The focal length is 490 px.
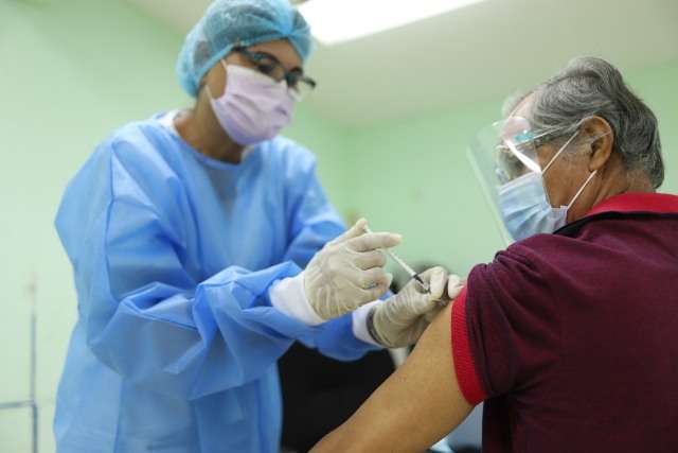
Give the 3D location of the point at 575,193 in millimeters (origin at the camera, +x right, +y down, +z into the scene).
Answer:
(436, -60, 907)

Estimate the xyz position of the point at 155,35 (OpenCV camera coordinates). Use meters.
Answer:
(-0.74, -0.77, 1.99)

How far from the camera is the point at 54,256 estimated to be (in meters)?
1.58

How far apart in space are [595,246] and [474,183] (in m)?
1.88

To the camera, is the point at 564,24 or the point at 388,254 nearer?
the point at 388,254

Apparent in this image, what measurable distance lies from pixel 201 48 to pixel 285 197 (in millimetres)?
457

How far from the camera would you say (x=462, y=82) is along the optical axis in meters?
2.37

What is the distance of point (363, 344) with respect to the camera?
1241mm

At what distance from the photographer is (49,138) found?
1588 mm

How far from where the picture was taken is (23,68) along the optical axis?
5.05ft

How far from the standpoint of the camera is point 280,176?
4.67ft

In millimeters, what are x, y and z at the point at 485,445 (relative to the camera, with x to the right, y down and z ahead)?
(242, 360, 813)

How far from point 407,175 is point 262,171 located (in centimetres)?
160

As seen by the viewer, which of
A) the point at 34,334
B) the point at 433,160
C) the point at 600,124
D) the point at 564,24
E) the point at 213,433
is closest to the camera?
the point at 600,124

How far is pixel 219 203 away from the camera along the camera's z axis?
4.13 feet

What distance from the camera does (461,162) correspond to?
2.65 metres

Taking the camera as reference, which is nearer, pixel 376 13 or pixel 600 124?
pixel 600 124

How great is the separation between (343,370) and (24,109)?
153cm

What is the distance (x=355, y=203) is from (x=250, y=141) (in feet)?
5.85

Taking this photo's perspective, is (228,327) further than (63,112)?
No

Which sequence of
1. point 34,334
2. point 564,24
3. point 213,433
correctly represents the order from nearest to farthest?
point 213,433, point 34,334, point 564,24

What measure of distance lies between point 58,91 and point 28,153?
0.80ft

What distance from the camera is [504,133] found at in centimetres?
100
